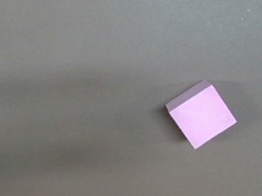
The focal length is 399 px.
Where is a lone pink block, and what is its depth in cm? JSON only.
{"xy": [201, 114], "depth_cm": 49.5}
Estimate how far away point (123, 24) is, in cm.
53.3
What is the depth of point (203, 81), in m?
0.538
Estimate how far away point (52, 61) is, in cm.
54.6
